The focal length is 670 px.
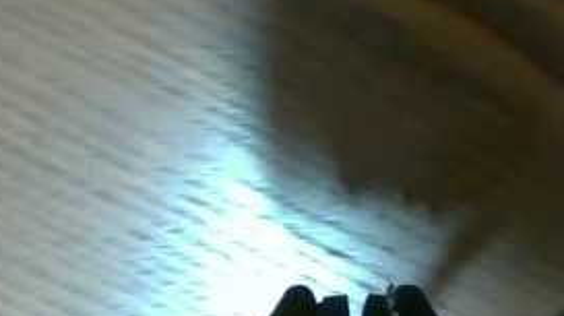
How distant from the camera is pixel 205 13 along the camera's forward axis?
0.12 metres

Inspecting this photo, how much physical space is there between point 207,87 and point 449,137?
0.04 m

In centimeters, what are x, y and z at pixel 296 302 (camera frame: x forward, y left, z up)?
(8.9, -0.2, -1.8)

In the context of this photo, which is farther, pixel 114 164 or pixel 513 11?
pixel 114 164

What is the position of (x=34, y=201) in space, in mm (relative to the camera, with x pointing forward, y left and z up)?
(134, 46, -8)

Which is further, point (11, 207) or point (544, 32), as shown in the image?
point (11, 207)

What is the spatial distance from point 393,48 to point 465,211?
3.2 cm

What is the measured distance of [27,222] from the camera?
0.14 meters

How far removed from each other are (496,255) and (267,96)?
0.05 meters

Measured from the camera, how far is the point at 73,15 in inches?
4.73

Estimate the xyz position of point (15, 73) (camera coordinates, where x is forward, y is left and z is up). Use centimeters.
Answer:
(12.6, 4.8, 1.6)

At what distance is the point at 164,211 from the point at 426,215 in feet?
0.16

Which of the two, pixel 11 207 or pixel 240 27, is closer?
pixel 240 27

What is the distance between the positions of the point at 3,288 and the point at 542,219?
0.10 metres

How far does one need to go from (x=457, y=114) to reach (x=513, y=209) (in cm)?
2.0

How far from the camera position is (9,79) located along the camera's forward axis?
12.7cm

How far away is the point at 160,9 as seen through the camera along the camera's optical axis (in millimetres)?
117

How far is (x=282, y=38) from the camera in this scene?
0.12 m

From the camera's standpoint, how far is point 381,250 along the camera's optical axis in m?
0.12

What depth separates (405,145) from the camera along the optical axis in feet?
0.38

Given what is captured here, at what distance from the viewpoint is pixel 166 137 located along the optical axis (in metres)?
0.12
